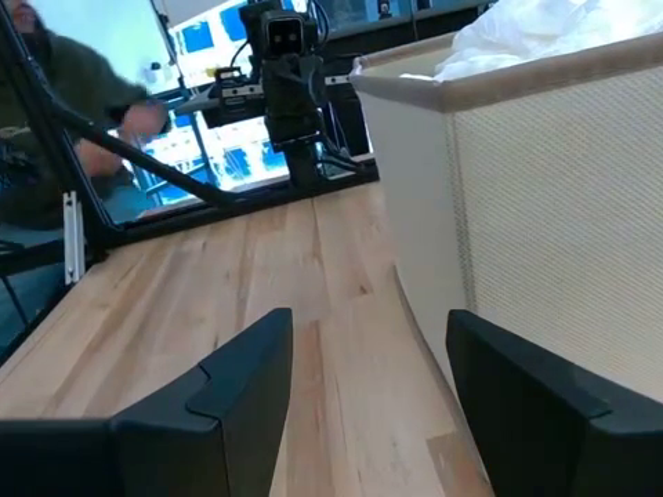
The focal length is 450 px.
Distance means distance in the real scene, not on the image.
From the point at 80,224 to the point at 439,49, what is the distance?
0.60m

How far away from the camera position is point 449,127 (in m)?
0.15

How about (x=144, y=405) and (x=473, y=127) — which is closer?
(x=144, y=405)

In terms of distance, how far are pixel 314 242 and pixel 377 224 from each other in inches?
3.30

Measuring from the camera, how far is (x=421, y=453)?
257 mm

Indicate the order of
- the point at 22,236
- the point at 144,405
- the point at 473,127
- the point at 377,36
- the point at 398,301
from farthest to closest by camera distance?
the point at 377,36
the point at 22,236
the point at 398,301
the point at 473,127
the point at 144,405

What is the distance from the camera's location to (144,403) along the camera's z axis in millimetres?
62

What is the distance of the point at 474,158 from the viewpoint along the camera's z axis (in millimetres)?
157

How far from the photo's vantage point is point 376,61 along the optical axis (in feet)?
1.05

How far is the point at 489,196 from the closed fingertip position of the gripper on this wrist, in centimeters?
8.1

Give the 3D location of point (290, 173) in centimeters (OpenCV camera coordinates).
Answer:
(-6.6, -12.2, 72.8)

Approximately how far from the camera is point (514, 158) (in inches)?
6.17

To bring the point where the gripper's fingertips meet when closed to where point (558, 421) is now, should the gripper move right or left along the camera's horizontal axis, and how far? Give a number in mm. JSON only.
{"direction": "right", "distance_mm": 22}

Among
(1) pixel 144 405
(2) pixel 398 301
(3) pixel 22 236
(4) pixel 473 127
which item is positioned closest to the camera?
(1) pixel 144 405

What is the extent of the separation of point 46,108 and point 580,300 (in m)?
0.73

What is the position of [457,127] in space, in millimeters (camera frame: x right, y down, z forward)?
(43, -41, 153)

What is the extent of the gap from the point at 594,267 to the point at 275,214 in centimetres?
55.9

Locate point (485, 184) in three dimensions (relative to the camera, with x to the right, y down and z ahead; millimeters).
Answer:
(55, -23, 161)

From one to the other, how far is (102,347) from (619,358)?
1.466 ft

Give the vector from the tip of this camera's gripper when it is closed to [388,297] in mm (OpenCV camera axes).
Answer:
(43, 26, 304)

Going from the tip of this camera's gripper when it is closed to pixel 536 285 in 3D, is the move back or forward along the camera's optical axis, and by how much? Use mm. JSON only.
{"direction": "forward", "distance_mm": 68}

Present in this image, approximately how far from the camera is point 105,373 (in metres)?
0.41

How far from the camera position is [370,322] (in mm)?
386

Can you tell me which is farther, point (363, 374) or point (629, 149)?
point (363, 374)

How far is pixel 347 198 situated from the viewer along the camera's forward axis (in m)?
0.69

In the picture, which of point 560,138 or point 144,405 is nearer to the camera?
point 144,405

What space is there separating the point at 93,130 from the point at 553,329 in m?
0.69
